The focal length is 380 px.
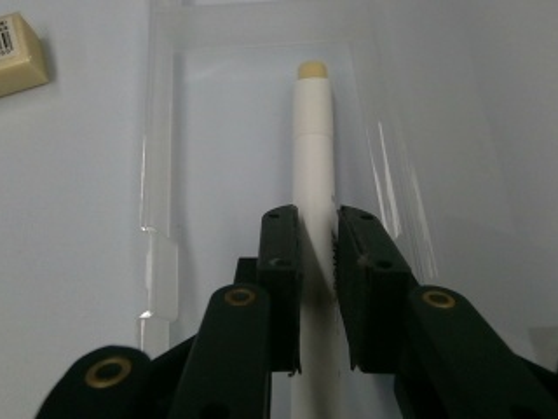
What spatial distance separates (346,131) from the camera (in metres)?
0.13

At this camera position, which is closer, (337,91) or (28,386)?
(28,386)

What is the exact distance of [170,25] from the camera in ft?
0.48

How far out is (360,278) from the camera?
72 mm

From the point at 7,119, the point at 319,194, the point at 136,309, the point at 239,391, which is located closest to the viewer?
the point at 239,391

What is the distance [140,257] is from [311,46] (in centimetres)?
9.8

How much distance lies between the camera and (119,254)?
0.388 ft

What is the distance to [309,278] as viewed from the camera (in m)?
0.09

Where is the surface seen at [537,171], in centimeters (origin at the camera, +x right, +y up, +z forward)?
(8.7, 1.3, 12.7)

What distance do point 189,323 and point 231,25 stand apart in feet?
0.36

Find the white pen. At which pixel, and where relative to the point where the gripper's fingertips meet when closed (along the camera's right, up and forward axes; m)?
(313, 149), offset (0.000, 0.021, -0.018)

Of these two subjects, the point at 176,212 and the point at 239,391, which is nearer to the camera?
the point at 239,391

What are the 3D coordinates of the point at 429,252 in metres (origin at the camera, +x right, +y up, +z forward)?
(0.047, -0.013, 0.119)

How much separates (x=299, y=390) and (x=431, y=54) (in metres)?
0.13

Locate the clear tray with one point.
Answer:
[163,175]

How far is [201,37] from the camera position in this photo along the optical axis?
0.14m

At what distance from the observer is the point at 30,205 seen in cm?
12.3

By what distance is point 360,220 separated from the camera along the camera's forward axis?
8.8cm

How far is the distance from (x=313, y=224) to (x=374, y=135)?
57 mm
